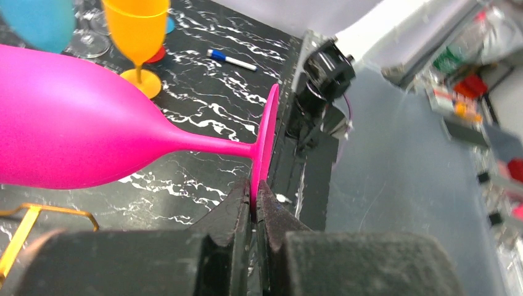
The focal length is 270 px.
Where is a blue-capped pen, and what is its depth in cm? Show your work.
Location: (214, 55)
Edges: (207, 52), (256, 68)
Apparent size = √((256 - 207)² + (68 - 52)²) = 52 px
True size ≈ 11.1 cm
Depth = focal length × true size / apparent size = 270 × 11.1 / 52 = 57.6 cm
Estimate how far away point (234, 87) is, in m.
0.548
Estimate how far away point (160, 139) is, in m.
0.144
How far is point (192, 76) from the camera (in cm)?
52.9
